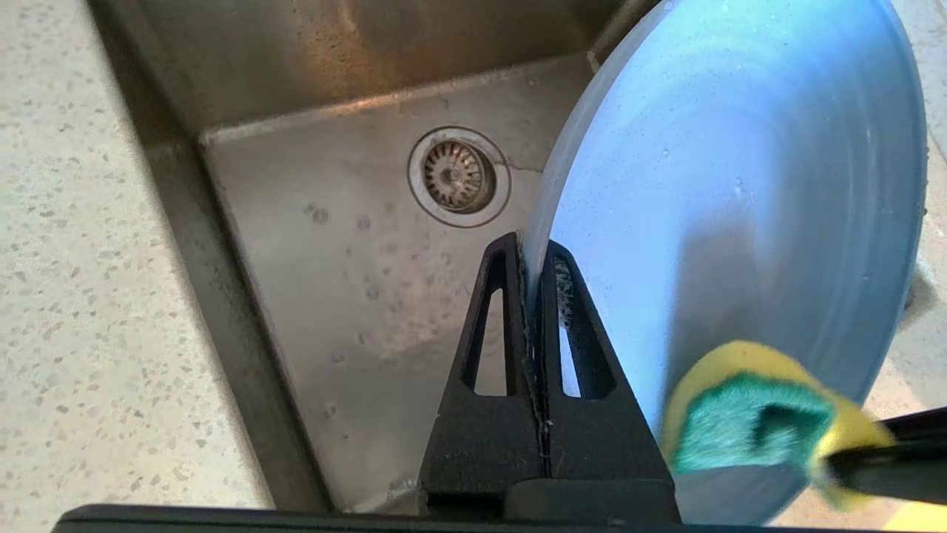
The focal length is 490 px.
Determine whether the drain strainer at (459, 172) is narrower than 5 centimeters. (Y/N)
N
